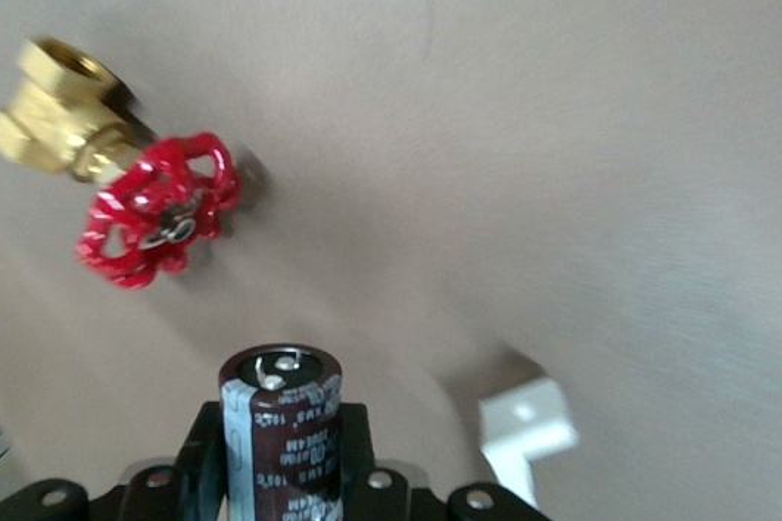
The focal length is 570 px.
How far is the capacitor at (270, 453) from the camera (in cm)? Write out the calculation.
Physical size ≈ 2.7 cm
Endpoints: (226, 453), (339, 453)
Apparent size = 339 − 226 = 113 px
Depth = focal length × physical size / apparent size = 570 × 2.7 / 113 = 13.6 cm
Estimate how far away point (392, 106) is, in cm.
16.9
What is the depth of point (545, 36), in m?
0.16
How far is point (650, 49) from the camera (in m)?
0.15
